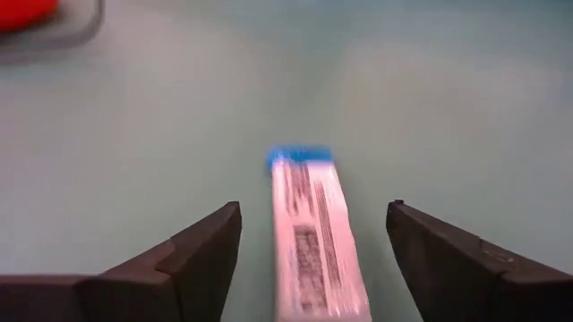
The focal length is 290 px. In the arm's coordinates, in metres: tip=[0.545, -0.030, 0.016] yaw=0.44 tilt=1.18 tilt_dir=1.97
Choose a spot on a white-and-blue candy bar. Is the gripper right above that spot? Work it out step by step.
White-and-blue candy bar: pixel (313, 241)
Spot straight below the gripper: (312, 229)
Gap right in the image ≈ 0.001 m
Gap up in the image ≈ -0.005 m
Image right, in the arm's axes = (cos(yaw), sin(yaw)) = (cos(0.44), sin(0.44)) = (0.905, 0.426)
Image up, in the arm's axes = (-sin(yaw), cos(yaw)) = (-0.426, 0.905)
Move = gap right × image right + gap up × image up = 0.001 × (0.905, 0.426) + (-0.005) × (-0.426, 0.905) = (0.003, -0.004) m
New position = tip + move = (0.545, -0.030) + (0.003, -0.004) = (0.548, -0.034) m
Length of the move = √(0.003² + (-0.004)²) = 0.005 m
Lined up (within 0.02 m)? 0.005 < 0.02, so yes
